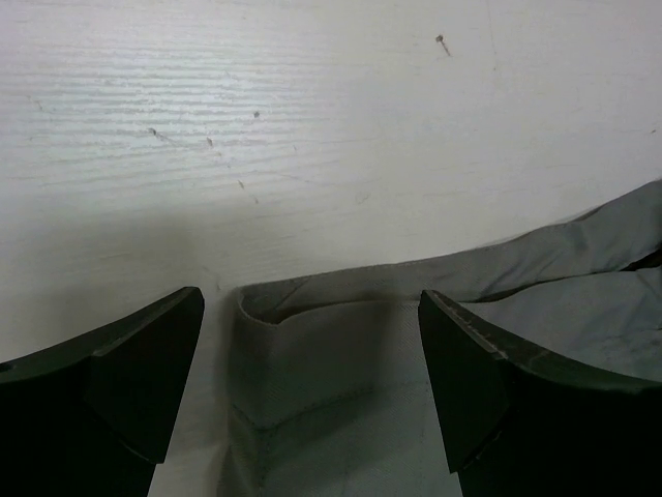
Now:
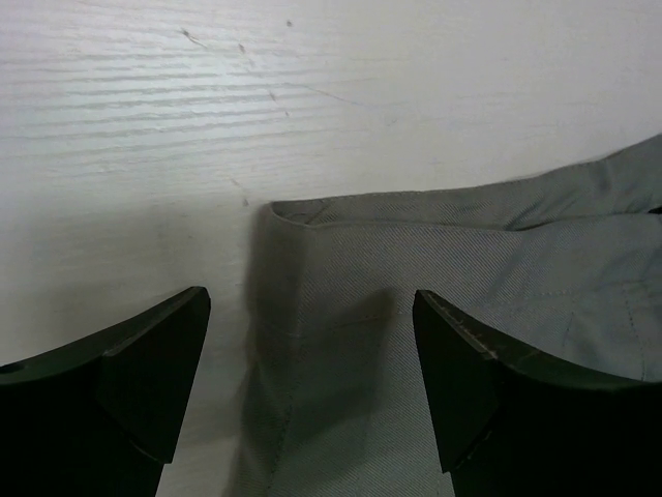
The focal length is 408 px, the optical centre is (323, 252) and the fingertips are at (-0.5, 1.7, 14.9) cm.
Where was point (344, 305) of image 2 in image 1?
[315, 387]
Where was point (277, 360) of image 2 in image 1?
[247, 450]
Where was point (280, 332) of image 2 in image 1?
[249, 424]
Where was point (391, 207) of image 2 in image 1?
[364, 282]
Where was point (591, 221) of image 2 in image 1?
[570, 281]
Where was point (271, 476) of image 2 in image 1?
out of view
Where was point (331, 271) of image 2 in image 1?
[302, 354]
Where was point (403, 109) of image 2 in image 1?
[374, 185]
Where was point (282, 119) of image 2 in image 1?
[252, 205]
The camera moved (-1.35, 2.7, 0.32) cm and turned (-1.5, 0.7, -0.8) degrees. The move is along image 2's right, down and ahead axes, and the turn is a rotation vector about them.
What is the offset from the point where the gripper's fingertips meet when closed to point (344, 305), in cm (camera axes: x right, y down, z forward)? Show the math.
In image 1: (315, 387)
Lens distortion: small
Without the rotation = (315, 387) rotated by (1.5, -0.7, 0.8) degrees = (308, 375)
Disparity in y = 375 - 305 = 70 px
Pixels from centre = 375 - 252 = 123 px
Depth = (focal length * move down - pixels from centre * move ahead) / disparity = (408 * 2.7 - 123 * 0.32) / 70 = (1101.6 - 39.36) / 70 = 1062.24 / 70 = 15.2 cm
Right of the camera = (x - centre x) * depth / focal length = (344 - 323) * 15.2 / 408 = 0.8 cm
Down from the camera = (y - centre y) * depth / focal length = (305 - 252) * 15.2 / 408 = 2.0 cm
Offset = (right, down, depth) - fingertips = (0.8, 2.0, 15.2) - (-0.5, 1.7, 14.9) = (1.3, 0.3, 0.3) cm
Would closing now pinch that exact spot? yes
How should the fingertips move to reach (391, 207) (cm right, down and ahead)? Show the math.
In image 1: (364, 282)
Lens distortion: small
Without the rotation = (364, 282) rotated by (1.5, -0.7, 0.8) degrees = (359, 272)
Disparity in y = 272 - 207 = 65 px
Pixels from centre = 272 - 252 = 20 px
Depth = (focal length * move down - pixels from centre * move ahead) / disparity = (408 * 2.7 - 20 * 0.32) / 65 = (1101.6 - 6.4) / 65 = 1095.2 / 65 = 16.8 cm
Right of the camera = (x - centre x) * depth / focal length = (391 - 323) * 16.8 / 408 = 2.8 cm
Down from the camera = (y - centre y) * depth / focal length = (207 - 252) * 16.8 / 408 = -1.9 cm
Offset = (right, down, depth) - fingertips = (2.8, -1.9, 16.8) - (-0.5, 1.7, 14.9) = (3.3, -3.6, 1.9) cm
Would closing now pinch that exact spot? no
